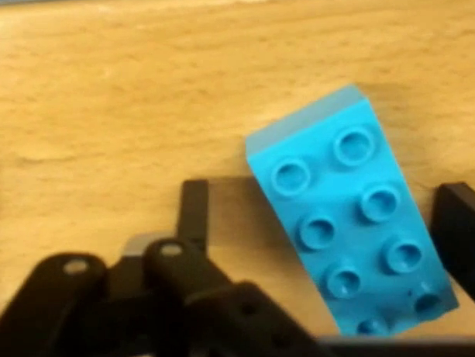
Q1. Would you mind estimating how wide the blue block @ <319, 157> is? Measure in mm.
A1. roughly 33 mm

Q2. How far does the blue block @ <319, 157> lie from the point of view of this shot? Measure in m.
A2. roughly 0.145 m

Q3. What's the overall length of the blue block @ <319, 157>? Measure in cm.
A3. roughly 6.7 cm

